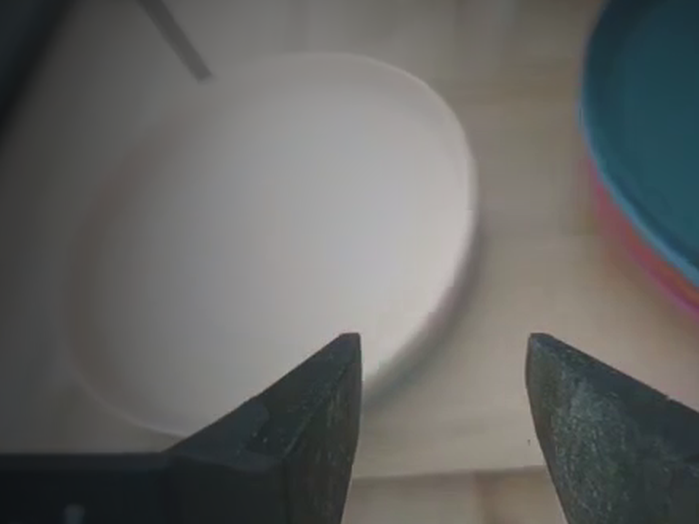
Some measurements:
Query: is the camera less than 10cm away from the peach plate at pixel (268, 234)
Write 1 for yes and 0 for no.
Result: 0
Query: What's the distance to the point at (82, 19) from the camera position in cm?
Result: 51.8cm or so.
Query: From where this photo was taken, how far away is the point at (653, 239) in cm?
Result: Roughly 14.1cm from the viewpoint.
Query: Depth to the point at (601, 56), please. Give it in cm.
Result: 18.4cm, roughly.
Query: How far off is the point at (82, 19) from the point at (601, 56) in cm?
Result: Straight line: 50.3cm.
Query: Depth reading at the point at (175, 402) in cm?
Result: Maybe 20.0cm.
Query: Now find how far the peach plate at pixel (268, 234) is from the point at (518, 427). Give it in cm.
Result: Straight line: 13.7cm.
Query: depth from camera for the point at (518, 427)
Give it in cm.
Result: 17.3cm, roughly.
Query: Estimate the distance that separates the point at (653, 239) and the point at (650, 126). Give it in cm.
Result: My estimate is 5.9cm.
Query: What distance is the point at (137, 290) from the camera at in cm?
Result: About 24.2cm.
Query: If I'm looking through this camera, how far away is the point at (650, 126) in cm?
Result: The camera is 17.6cm from the point at (650, 126).
